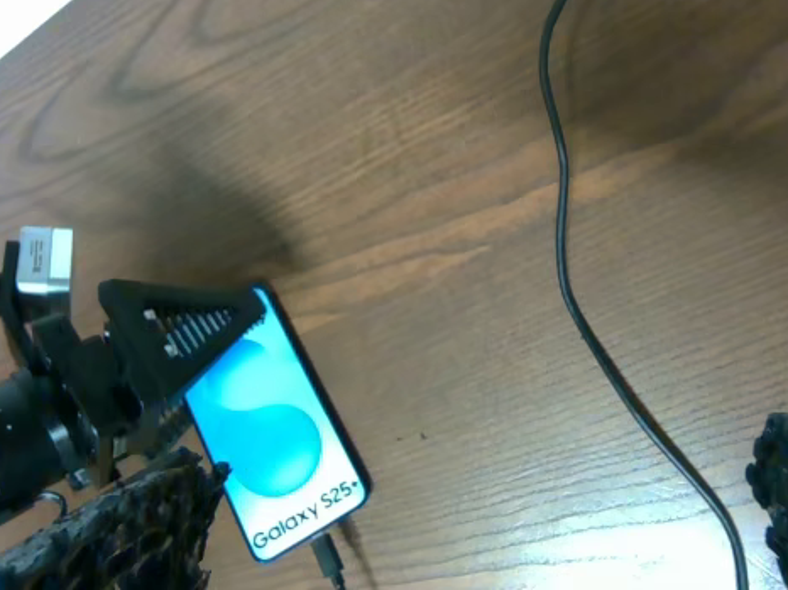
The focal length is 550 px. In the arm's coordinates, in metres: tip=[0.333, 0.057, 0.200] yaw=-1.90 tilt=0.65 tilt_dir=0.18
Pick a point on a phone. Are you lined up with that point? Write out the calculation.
Phone: at (268, 423)
Spot straight below the gripper: (600, 397)
Error right in the image ≈ -0.209 m
Error up in the image ≈ -0.023 m
Image right, in the arm's axes = (cos(yaw), sin(yaw)) = (cos(-1.90), sin(-1.90)) = (-0.323, -0.946)
Image up, in the arm's axes = (-sin(yaw), cos(yaw)) = (0.946, -0.323)
Move = error right · image right + error up · image up = -0.209 · (-0.323, -0.946) + (-0.023) · (0.946, -0.323) = (0.046, 0.205) m
New position = tip + move = (0.333, 0.057) + (0.046, 0.205) = (0.379, 0.262) m
Distance to move = √(0.046² + 0.205²) = 0.210 m
Lined up (within 0.02 m)? 0.210 ≥ 0.02, so no
